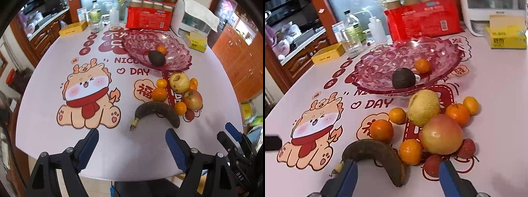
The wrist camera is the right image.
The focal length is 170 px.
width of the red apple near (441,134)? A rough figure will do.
I'd say 61 mm.
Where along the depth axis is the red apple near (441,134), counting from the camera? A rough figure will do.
Roughly 232 mm.
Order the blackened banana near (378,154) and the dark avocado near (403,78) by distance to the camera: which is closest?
Should be the blackened banana.
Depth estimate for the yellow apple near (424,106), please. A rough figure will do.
It's roughly 281 mm from the lens.
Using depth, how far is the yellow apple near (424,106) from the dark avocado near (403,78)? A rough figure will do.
It comes to 127 mm.
